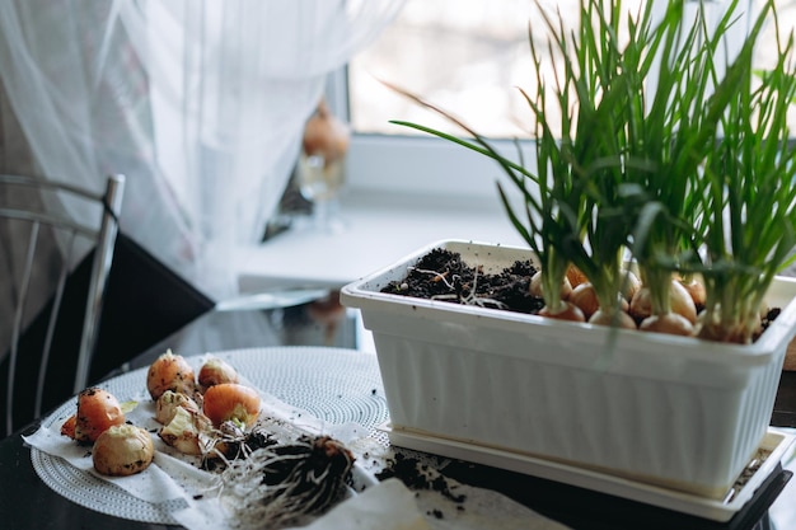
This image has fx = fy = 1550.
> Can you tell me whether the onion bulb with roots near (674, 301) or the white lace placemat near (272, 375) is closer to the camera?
the onion bulb with roots
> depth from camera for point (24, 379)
218cm
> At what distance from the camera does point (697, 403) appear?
125cm
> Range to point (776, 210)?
125cm
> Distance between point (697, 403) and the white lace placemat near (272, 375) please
50cm
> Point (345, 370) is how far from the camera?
160cm
